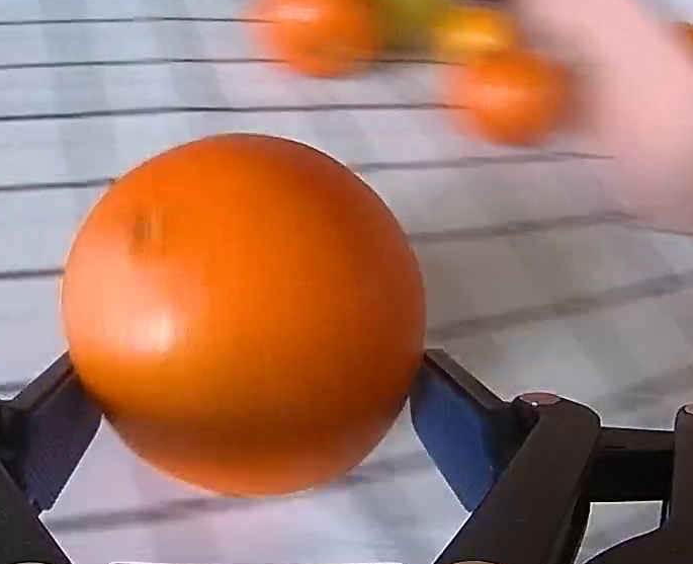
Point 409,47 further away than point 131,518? yes
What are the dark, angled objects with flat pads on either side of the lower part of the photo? They are the jaws of a gripper.
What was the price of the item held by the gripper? The price cannot be determined from the photo.
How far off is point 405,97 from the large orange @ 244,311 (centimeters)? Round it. about 24cm
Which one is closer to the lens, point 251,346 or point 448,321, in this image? point 251,346
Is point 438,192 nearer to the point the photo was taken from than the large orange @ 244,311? no
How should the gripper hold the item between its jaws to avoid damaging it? Gently, with even pressure.
